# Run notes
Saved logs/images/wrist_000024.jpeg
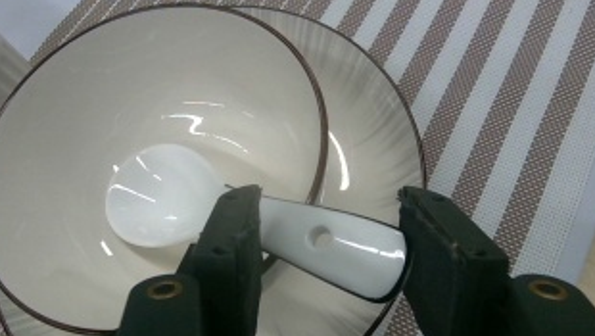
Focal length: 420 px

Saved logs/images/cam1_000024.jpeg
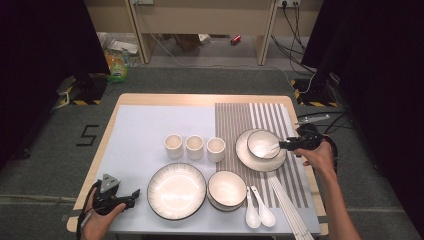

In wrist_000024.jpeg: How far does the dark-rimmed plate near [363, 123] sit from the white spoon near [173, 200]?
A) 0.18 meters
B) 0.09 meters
B
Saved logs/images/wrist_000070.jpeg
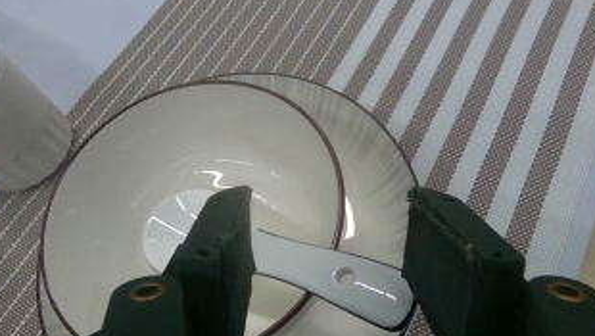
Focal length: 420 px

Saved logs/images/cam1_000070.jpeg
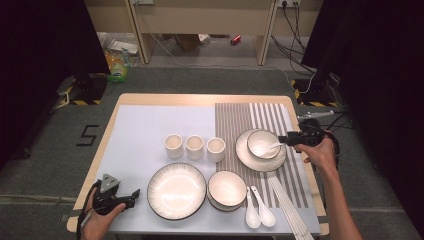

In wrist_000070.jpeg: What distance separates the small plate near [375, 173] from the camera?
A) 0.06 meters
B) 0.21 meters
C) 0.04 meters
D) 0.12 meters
B
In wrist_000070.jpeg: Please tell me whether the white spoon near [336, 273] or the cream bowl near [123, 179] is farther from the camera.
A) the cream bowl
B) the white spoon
A
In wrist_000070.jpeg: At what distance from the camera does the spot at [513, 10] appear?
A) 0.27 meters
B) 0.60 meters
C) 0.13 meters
A
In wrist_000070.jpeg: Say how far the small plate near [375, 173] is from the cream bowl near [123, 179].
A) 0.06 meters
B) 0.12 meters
B
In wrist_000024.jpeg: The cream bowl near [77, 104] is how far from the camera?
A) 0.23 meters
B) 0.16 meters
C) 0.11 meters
B
